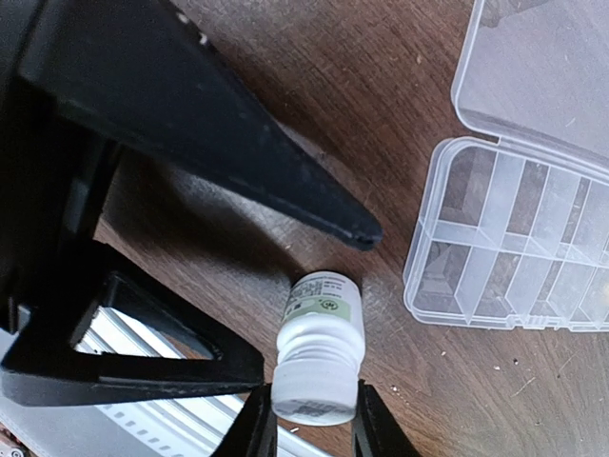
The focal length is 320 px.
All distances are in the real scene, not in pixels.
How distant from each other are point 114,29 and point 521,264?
143 mm

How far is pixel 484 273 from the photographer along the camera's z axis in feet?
0.33

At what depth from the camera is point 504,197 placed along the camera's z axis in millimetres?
93

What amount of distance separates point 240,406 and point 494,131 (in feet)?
0.60

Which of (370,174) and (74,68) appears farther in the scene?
(370,174)

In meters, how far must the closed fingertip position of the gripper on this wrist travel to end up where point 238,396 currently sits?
0.09

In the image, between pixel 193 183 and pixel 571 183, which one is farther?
pixel 193 183

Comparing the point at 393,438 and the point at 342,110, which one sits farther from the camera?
the point at 342,110

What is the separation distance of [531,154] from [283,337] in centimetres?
9.9

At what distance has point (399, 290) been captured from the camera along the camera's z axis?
12.5cm

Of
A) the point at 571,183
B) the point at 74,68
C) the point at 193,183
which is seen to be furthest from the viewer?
the point at 193,183

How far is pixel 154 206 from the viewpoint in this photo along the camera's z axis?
0.401ft

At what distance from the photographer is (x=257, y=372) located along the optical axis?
98mm

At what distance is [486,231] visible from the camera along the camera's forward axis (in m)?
0.10

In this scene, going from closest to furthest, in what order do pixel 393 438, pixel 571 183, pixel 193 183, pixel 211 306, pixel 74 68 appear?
pixel 74 68 < pixel 393 438 < pixel 571 183 < pixel 193 183 < pixel 211 306

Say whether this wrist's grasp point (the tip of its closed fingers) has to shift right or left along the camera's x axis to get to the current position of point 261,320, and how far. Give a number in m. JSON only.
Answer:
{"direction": "left", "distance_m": 0.023}

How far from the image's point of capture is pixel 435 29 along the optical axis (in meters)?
0.09

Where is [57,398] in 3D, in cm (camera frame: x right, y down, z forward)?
(-6.8, 4.7, 6.0)

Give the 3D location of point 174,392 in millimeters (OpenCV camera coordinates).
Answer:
(-38, 47, 78)

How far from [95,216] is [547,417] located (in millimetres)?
281

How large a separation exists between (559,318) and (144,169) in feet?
0.61

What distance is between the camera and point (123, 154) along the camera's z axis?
11.6cm

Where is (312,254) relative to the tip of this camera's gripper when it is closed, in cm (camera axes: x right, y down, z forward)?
(0.0, -4.4, 3.0)

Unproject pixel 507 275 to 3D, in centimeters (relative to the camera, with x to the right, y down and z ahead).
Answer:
(8.2, 2.0, 11.6)

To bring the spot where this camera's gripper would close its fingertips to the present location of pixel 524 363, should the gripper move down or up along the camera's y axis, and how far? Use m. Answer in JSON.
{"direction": "down", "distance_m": 0.018}

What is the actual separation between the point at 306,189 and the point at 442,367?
12.7cm

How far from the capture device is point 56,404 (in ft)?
0.20
